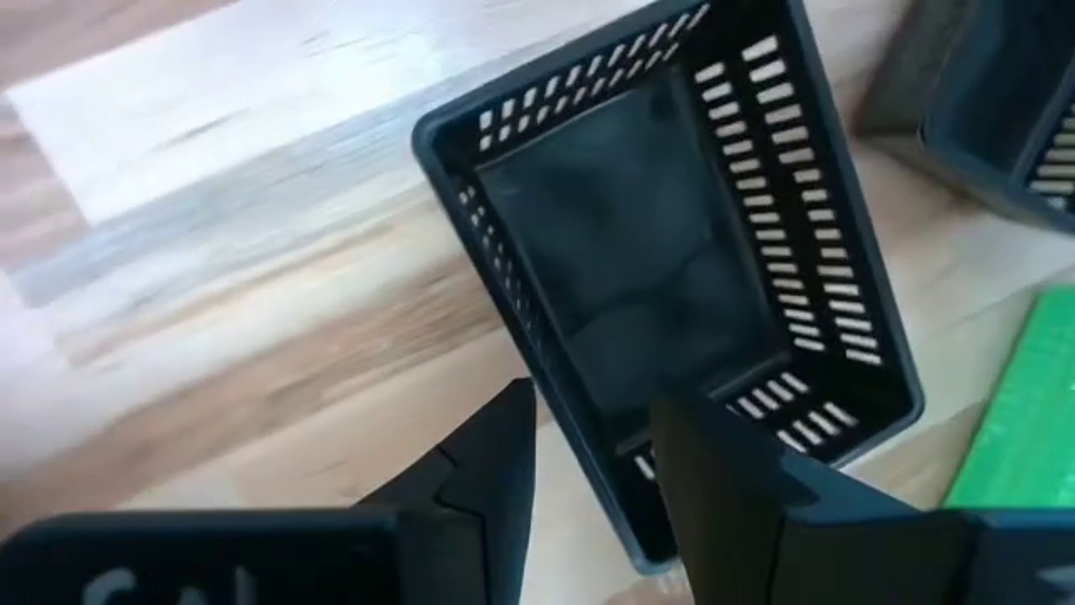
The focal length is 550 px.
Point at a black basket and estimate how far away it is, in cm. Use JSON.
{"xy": [640, 170], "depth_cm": 20.2}
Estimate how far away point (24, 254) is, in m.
0.170
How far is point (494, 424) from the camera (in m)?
0.083
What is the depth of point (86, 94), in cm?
16.5
